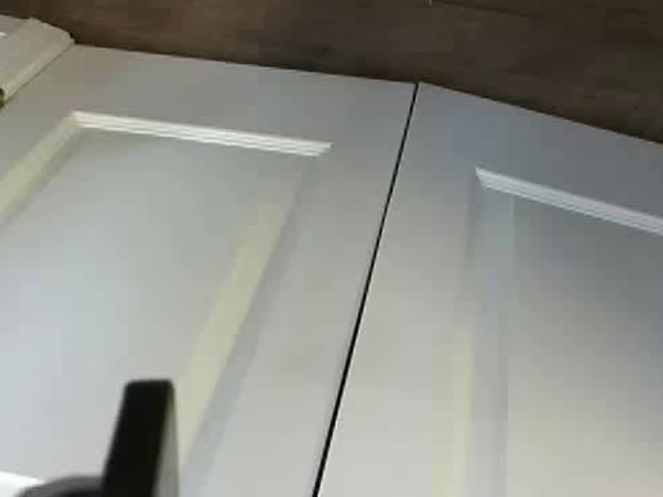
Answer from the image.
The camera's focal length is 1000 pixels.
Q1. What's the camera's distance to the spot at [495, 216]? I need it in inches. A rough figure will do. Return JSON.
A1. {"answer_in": 40}

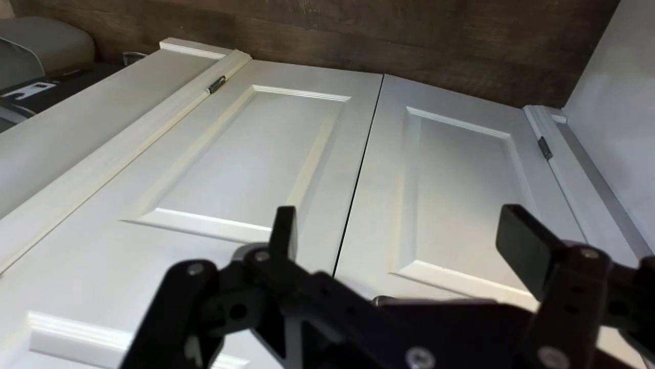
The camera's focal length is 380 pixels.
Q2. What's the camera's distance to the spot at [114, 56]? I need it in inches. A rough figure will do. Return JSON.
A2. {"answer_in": 55}

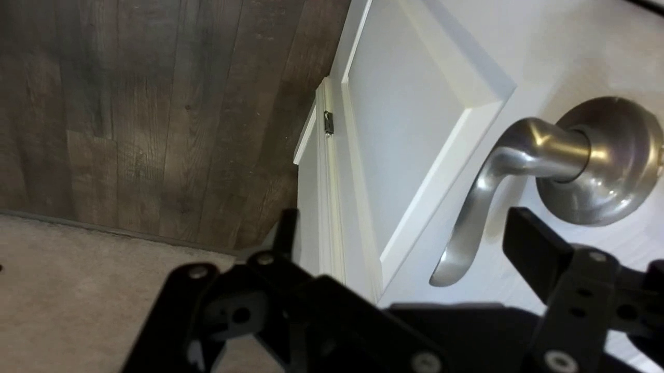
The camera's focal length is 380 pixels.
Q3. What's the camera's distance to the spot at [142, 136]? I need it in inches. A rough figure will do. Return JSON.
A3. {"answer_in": 50}

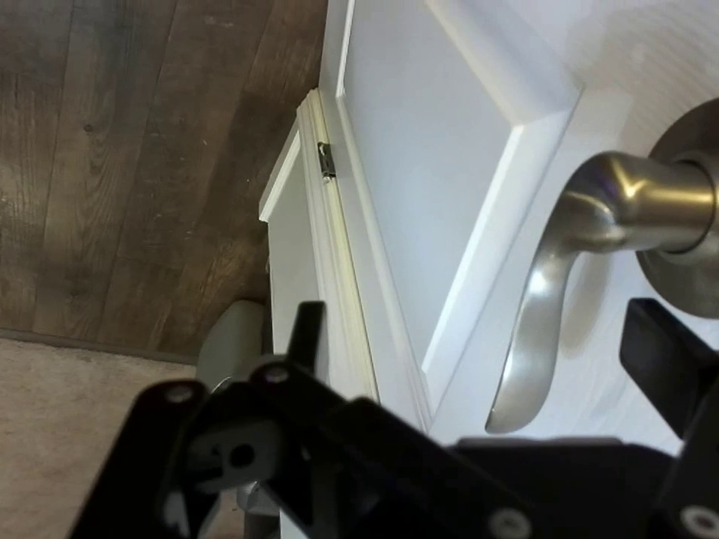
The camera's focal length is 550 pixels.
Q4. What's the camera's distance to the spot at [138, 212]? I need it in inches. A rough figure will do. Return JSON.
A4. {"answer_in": 49}

